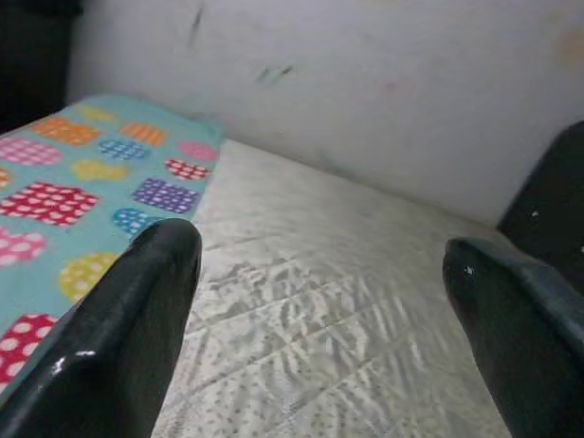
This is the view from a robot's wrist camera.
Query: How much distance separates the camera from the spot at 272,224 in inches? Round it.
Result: About 38 inches
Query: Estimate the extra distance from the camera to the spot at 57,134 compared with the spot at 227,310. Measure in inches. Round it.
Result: About 12 inches
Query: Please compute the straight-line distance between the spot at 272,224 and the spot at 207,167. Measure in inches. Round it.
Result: About 12 inches
